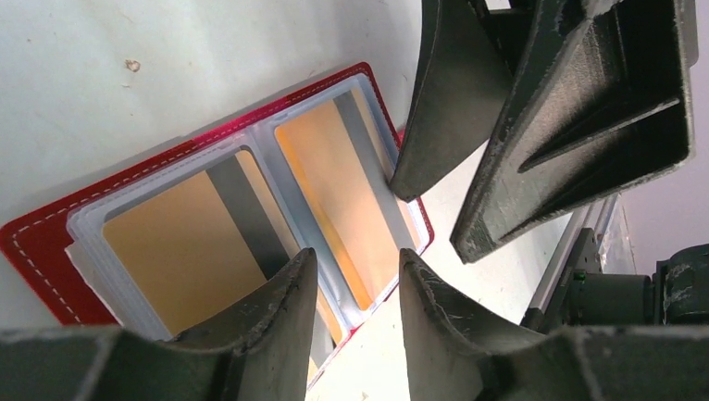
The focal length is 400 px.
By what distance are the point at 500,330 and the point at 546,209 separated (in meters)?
0.079

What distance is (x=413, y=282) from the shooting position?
10.7 cm

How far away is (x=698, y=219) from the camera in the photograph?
564 mm

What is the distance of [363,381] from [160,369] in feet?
0.521

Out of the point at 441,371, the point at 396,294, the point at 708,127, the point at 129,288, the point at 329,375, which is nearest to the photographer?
the point at 441,371

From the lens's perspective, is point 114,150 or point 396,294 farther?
point 396,294

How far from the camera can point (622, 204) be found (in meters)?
0.604

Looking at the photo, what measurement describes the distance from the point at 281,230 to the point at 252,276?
2.0 centimetres

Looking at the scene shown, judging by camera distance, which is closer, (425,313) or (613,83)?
(425,313)

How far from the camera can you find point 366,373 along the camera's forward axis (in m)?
0.184

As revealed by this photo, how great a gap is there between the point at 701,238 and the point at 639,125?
611 mm

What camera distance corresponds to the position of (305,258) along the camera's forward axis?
0.131 metres

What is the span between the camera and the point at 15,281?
0.326ft

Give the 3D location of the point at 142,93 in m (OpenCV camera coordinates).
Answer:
(-0.066, -0.034, 0.126)

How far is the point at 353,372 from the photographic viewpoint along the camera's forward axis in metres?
0.178

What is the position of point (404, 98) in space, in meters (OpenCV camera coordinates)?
(0.028, -0.057, 0.225)

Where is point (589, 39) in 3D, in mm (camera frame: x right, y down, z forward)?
(69, -48, 116)

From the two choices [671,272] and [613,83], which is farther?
[671,272]

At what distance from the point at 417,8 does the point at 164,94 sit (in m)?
0.173

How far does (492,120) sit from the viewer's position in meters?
0.189

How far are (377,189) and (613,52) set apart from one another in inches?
4.03

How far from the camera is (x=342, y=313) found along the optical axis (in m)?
0.164

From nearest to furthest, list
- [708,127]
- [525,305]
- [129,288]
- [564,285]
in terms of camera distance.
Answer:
[129,288] → [525,305] → [564,285] → [708,127]
